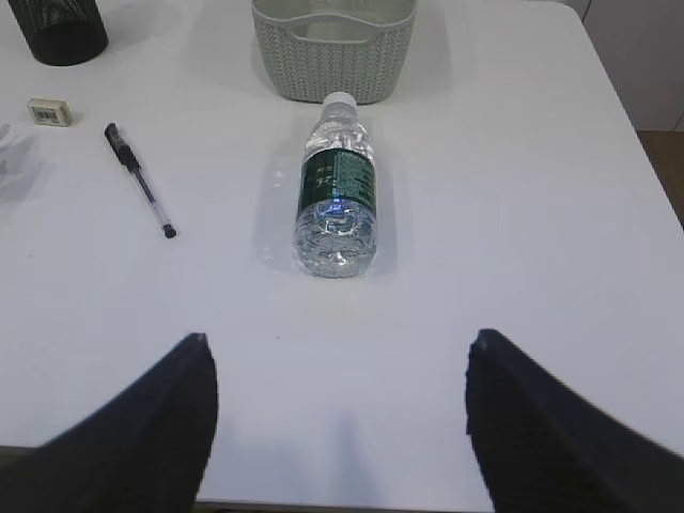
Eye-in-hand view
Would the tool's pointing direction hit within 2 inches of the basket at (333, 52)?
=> Yes
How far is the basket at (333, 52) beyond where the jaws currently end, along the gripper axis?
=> 39.8 centimeters
